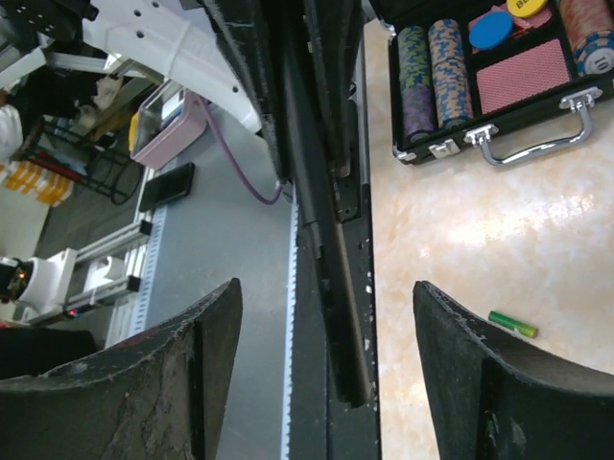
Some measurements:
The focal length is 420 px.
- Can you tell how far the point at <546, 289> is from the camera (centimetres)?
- Around 36.1 centimetres.
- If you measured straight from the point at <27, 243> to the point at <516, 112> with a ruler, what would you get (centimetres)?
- About 444.3 centimetres.
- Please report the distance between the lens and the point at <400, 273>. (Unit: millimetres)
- It's about 467 millimetres away.
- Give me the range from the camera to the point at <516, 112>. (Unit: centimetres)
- Roughly 40.4 centimetres from the viewpoint.
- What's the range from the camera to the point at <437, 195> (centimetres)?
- Around 47.2 centimetres.
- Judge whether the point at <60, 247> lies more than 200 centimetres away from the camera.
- Yes
